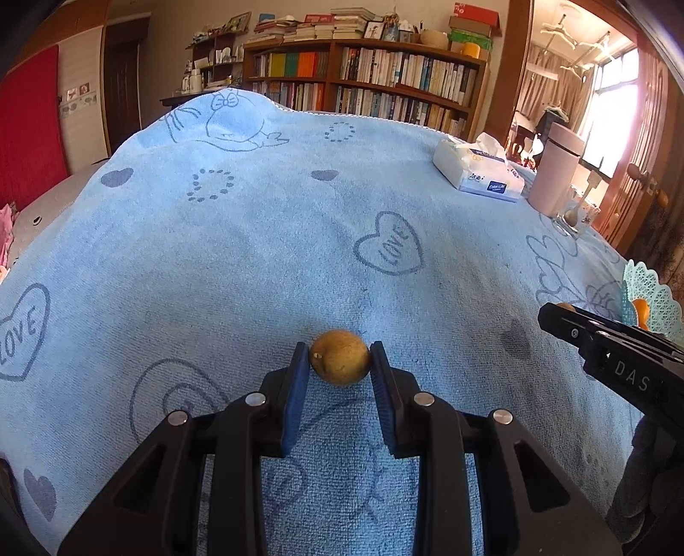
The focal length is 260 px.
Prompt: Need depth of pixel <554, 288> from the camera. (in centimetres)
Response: Pixel <554, 288> lies at roughly 20.2 cm from the camera.

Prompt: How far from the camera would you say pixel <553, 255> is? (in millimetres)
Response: The distance between the lens and pixel <553, 255> is 243 mm.

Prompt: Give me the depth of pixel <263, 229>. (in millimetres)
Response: Pixel <263, 229> sits 200 mm from the camera.

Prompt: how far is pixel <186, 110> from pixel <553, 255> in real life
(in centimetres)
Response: The segment joining pixel <553, 255> and pixel <186, 110> has a length of 49.3 cm.

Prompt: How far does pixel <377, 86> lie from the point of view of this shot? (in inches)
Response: Measured from the camera, pixel <377, 86> is 42.3 in away.

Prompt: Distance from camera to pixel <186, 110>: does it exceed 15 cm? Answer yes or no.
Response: yes

